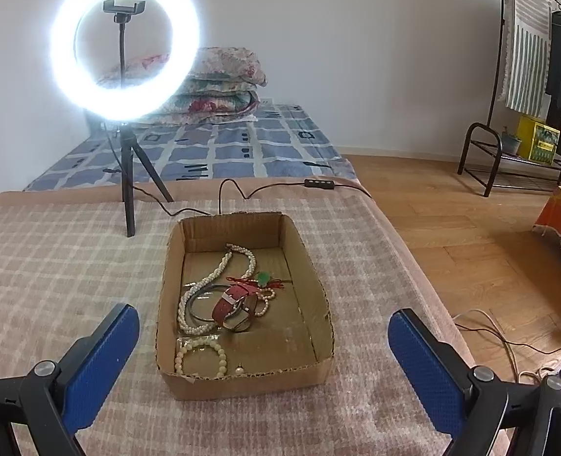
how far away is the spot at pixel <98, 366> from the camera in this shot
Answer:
0.073 m
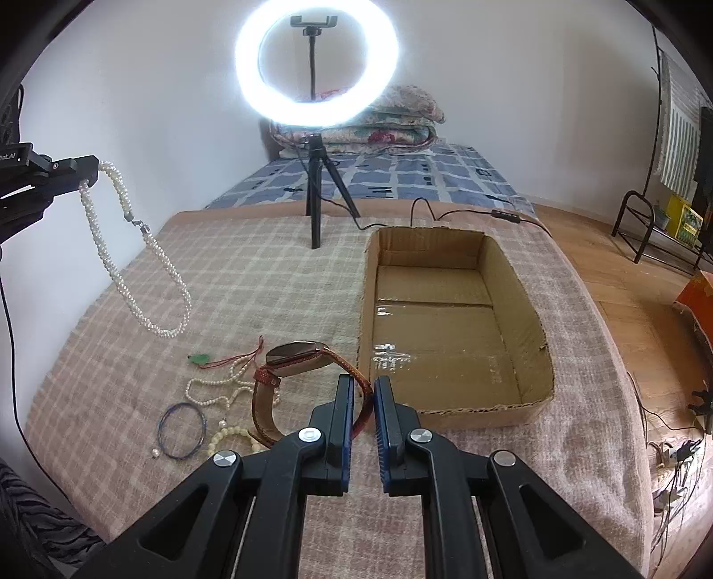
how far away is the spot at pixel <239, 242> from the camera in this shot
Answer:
0.504 m
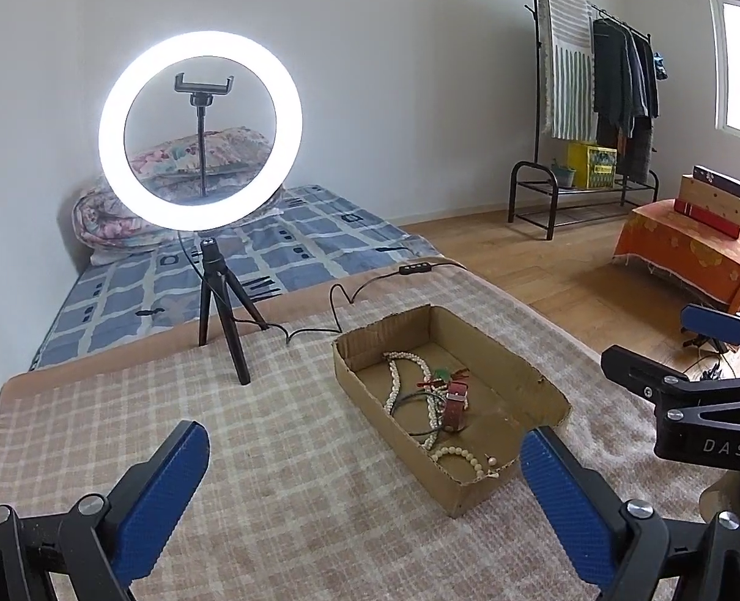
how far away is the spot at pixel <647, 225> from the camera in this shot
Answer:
1.348 m
